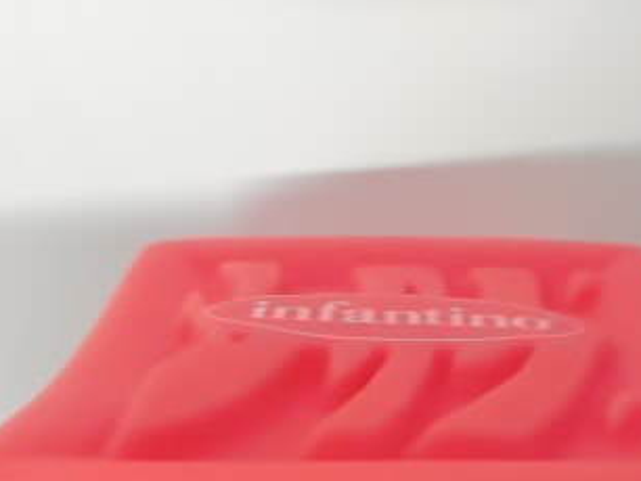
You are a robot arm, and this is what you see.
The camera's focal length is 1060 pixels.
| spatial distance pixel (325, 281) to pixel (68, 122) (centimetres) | 5.0 |
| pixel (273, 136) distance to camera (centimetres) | 13.5 |
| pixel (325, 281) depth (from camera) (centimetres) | 10.5 |
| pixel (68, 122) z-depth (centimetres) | 13.7 |
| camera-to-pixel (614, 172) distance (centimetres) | 13.2 |
